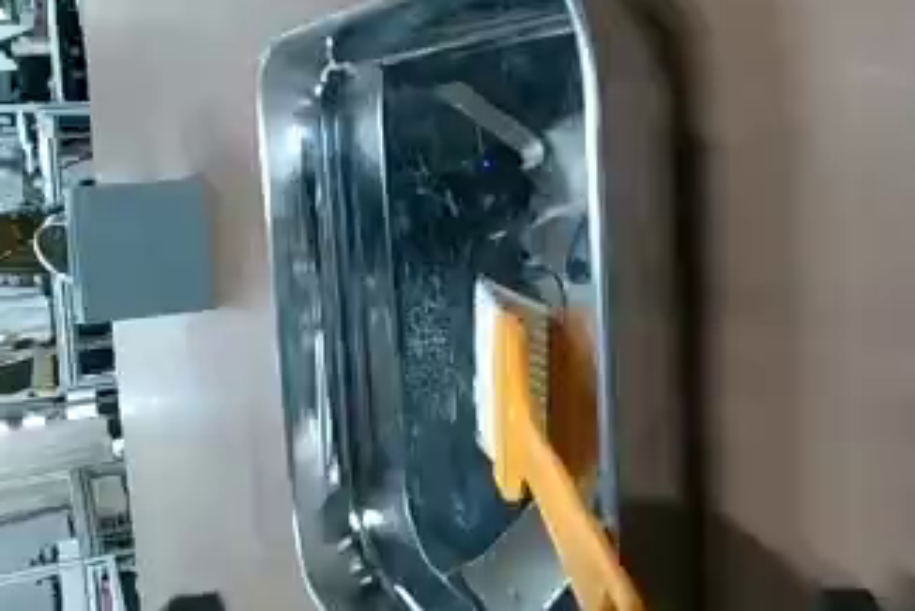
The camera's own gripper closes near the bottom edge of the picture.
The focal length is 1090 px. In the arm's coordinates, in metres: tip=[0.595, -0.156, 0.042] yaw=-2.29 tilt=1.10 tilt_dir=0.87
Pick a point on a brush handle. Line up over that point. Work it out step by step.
Brush handle: pixel (578, 525)
Going straight down, the gripper lands at: (786, 540)
Offset right in the image ≈ -0.027 m
Offset up in the image ≈ -0.002 m
Image right, in the arm's axes = (cos(yaw), sin(yaw)) = (cos(-2.29), sin(-2.29)) = (-0.659, -0.752)
Image up, in the arm's axes = (-sin(yaw), cos(yaw)) = (0.752, -0.659)
Move = offset right × image right + offset up × image up = -0.027 × (-0.659, -0.752) + (-0.002) × (0.752, -0.659) = (0.016, 0.022) m
Goal = tip + move = (0.595, -0.156) + (0.016, 0.022) = (0.611, -0.134) m
Length of the move = √(0.016² + 0.022²) = 0.027 m
Lined up before the move (within 0.02 m)? 0.027 ≥ 0.02, so no
